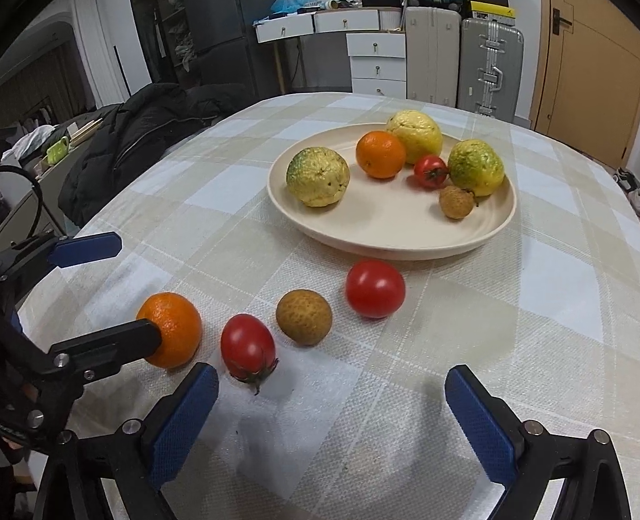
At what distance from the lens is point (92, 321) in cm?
17.0

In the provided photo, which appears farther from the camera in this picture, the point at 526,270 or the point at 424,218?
the point at 424,218

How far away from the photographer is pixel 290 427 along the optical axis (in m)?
0.111

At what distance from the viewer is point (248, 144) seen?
0.339 metres

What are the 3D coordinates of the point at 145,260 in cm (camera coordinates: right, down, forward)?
(-15.1, -0.4, 20.8)

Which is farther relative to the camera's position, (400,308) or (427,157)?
(427,157)

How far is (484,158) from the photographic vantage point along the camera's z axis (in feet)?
0.567

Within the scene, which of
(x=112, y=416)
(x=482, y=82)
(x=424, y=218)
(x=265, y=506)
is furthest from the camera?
(x=482, y=82)

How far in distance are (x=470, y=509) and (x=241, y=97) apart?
1047 mm

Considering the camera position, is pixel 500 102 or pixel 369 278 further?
pixel 500 102

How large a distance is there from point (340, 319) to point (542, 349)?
0.395ft

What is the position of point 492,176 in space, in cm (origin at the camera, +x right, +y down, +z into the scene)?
(12.6, -6.6, 17.3)

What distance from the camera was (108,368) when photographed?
8.1 cm

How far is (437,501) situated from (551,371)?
9.3 cm

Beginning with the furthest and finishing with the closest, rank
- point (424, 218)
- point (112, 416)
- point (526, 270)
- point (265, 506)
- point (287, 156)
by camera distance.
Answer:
point (287, 156), point (424, 218), point (526, 270), point (112, 416), point (265, 506)

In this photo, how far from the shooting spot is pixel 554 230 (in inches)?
7.02

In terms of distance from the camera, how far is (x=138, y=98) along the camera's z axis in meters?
0.555

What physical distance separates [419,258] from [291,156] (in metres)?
0.155

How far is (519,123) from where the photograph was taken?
148.4 centimetres

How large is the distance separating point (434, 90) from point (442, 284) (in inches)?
64.36

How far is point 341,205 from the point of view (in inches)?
8.38

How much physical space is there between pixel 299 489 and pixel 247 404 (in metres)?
0.049

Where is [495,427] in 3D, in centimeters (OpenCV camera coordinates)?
(5.2, 4.8, 5.9)
